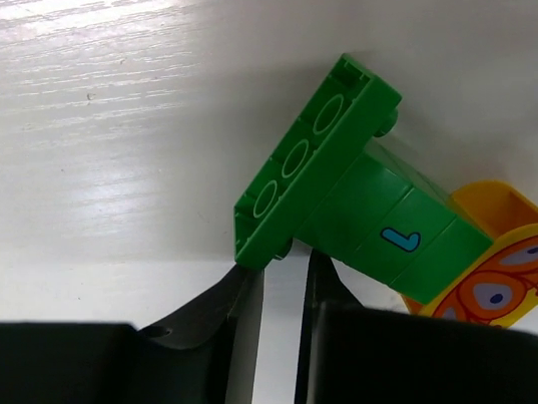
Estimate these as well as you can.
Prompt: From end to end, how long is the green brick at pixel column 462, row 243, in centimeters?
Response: It's about 3.1 centimeters long.

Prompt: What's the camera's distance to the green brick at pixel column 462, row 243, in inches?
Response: About 4.8 inches from the camera.

